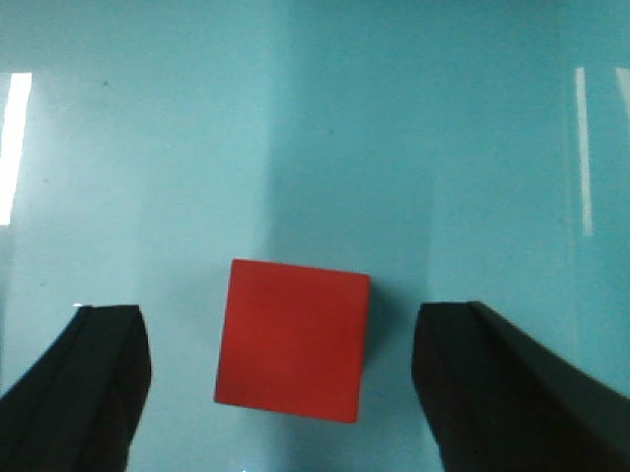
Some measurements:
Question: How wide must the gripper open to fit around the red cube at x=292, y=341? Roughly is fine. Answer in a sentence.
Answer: For the red cube at x=292, y=341, the width is 0.04 meters.

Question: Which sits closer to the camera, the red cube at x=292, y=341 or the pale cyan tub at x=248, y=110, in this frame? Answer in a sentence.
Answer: Measured from the camera, the closer of the red cube at x=292, y=341 and the pale cyan tub at x=248, y=110 is the red cube.

